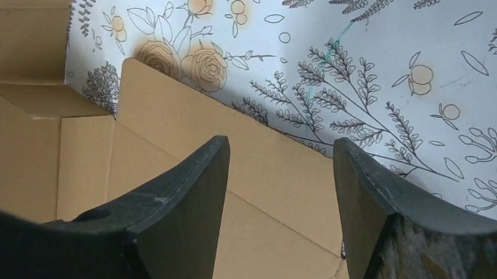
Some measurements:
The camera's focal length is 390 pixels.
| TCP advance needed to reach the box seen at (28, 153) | 7 centimetres. |
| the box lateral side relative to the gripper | Left. |
